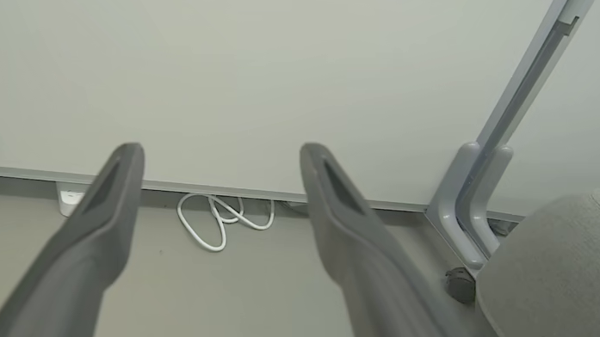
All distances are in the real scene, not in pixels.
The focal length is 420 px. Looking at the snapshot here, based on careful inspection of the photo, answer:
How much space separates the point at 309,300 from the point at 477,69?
0.488 meters

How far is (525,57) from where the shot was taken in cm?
76.6

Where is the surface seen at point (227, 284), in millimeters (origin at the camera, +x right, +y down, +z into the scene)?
(-121, 192, 714)

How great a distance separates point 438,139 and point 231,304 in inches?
18.97

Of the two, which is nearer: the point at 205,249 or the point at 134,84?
the point at 134,84

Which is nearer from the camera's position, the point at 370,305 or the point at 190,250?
the point at 370,305

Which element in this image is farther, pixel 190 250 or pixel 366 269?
pixel 190 250

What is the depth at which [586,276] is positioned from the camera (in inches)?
21.11

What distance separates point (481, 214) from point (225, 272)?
1.836ft

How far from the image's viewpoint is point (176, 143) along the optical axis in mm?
709

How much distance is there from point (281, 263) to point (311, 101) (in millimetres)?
299

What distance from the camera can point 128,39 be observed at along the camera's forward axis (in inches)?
22.87

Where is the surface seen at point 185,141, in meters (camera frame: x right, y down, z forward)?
(-0.197, -0.047, 0.710)

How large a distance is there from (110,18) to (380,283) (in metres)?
0.614

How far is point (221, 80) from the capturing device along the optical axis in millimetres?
656

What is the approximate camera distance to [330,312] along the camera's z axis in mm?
734

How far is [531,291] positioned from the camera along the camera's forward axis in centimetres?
59.9

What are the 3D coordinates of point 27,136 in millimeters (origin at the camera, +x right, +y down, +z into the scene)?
(-449, -51, 635)

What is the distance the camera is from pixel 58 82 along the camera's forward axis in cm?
59.5

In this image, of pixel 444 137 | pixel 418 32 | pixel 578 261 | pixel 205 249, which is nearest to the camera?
pixel 578 261

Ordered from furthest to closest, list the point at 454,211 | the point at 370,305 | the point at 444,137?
the point at 454,211 → the point at 444,137 → the point at 370,305

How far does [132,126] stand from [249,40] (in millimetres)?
242

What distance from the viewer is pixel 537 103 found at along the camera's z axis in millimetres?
836
